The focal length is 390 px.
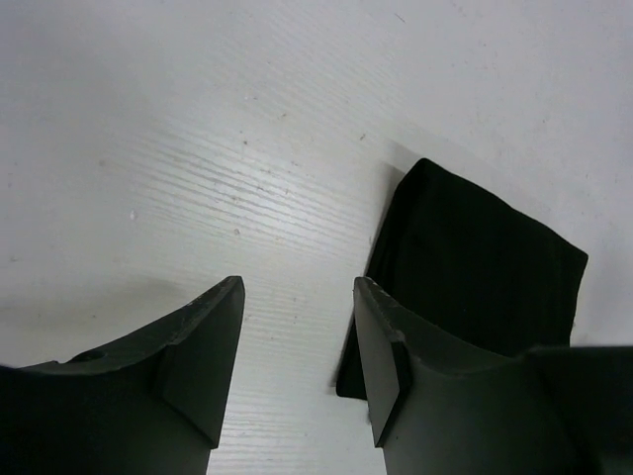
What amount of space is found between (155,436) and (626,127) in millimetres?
585

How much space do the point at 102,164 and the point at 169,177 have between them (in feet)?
0.093

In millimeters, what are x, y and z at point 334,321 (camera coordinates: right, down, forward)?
(16, 47, 235)

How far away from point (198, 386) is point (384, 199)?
185 mm

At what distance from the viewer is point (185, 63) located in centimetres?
18.0

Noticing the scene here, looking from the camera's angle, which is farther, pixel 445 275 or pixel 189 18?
pixel 445 275

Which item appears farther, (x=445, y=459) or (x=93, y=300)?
(x=93, y=300)

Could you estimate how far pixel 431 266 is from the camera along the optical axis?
0.888 ft

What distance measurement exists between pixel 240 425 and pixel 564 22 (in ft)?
1.459

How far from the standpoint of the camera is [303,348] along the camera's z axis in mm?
223

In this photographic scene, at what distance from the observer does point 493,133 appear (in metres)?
0.311

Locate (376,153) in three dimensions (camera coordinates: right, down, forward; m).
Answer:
(0.043, -0.057, 0.246)

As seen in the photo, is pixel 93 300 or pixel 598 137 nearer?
pixel 93 300

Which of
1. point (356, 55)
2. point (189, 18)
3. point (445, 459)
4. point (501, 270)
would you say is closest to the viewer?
point (445, 459)

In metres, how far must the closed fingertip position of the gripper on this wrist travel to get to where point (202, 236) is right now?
0.065

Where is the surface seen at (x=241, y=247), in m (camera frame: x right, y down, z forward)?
(-0.035, 0.003, 0.200)

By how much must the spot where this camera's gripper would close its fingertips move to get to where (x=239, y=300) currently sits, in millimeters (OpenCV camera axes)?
(-23, 6, 4)

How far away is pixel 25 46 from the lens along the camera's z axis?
148 millimetres

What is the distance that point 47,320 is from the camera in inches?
6.15

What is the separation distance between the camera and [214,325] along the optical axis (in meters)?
0.111

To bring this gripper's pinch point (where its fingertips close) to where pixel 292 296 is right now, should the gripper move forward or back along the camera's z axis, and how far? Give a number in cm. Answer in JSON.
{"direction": "forward", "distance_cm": 6.8}

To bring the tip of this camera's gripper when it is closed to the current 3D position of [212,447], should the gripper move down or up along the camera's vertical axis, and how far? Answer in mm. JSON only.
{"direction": "down", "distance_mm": 43}

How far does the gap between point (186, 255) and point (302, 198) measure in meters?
0.071

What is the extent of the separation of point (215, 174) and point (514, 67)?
28.3 cm

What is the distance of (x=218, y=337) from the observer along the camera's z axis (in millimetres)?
115

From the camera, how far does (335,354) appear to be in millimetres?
236

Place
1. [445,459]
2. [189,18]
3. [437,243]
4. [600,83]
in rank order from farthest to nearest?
[600,83], [437,243], [189,18], [445,459]
